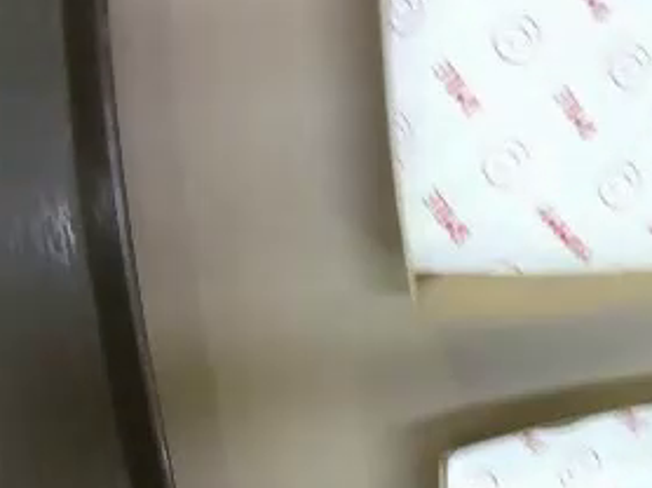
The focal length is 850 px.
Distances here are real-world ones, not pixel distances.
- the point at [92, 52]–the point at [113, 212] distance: 5.1 cm
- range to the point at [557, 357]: 30.6 cm
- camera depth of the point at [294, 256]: 29.0 cm
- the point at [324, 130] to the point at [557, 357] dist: 12.0 cm
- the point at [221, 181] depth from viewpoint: 28.4 cm
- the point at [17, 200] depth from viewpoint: 27.1 cm
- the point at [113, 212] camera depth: 27.1 cm
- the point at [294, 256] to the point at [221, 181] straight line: 3.5 cm
